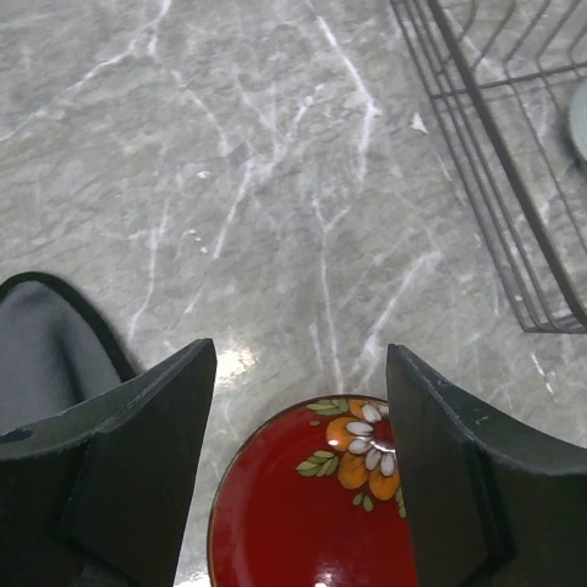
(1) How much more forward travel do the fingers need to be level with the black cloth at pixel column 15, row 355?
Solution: 8.2 cm.
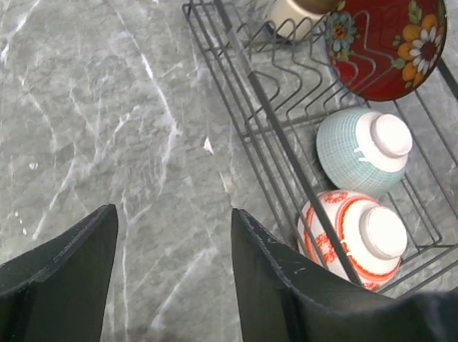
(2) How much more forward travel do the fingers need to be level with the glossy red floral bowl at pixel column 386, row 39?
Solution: 32.2 cm.
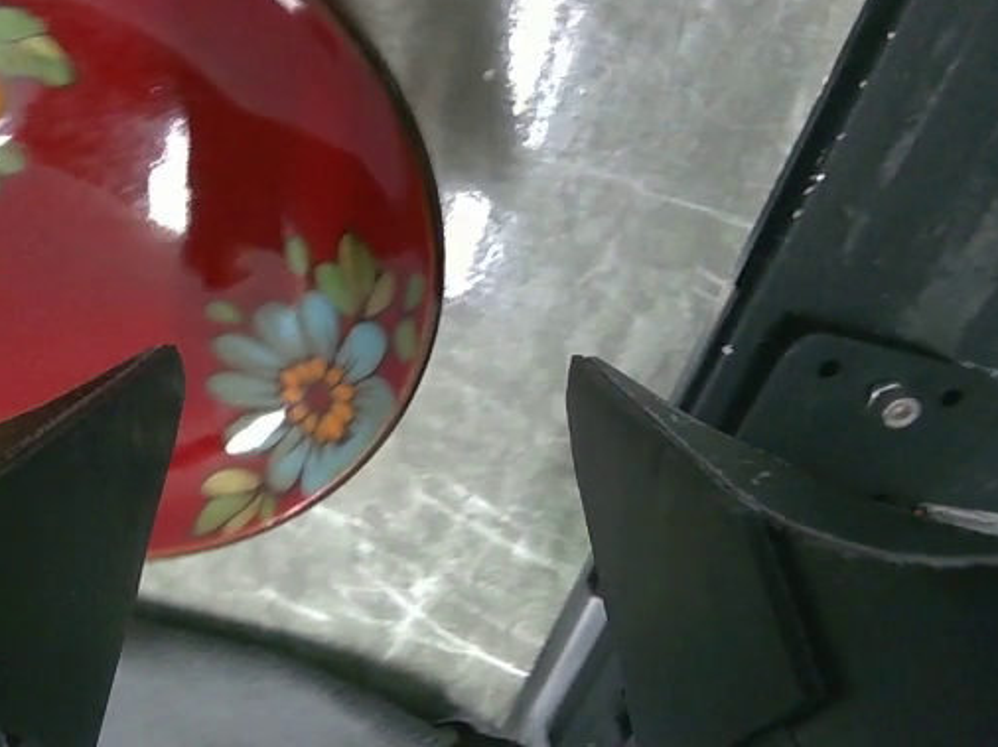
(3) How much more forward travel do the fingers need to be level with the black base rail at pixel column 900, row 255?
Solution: 5.8 cm.
